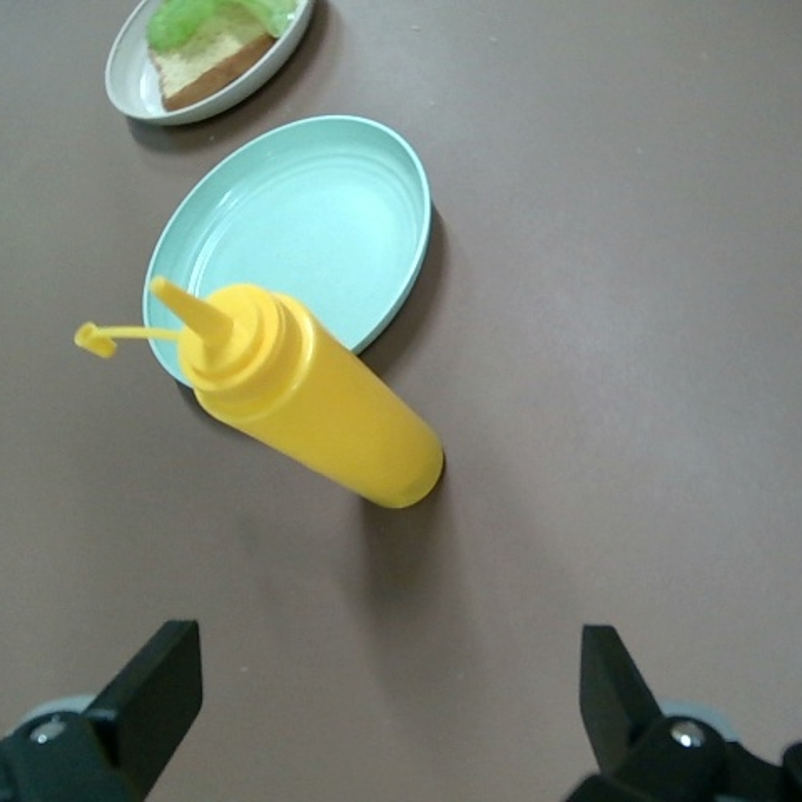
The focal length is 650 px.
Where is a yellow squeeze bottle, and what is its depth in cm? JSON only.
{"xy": [266, 371], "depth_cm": 19.3}
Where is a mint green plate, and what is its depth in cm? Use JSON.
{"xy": [314, 216], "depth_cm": 41.6}
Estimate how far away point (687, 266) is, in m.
0.321
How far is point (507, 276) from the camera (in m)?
0.355
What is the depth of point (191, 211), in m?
0.439
